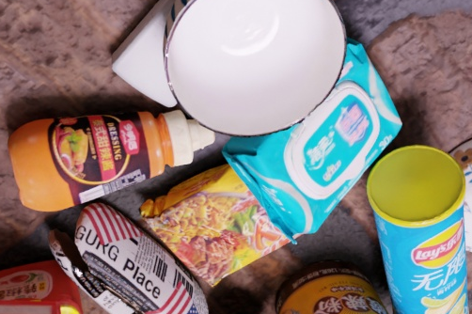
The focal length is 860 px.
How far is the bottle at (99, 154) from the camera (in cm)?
63.2
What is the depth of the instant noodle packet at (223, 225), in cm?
69.9
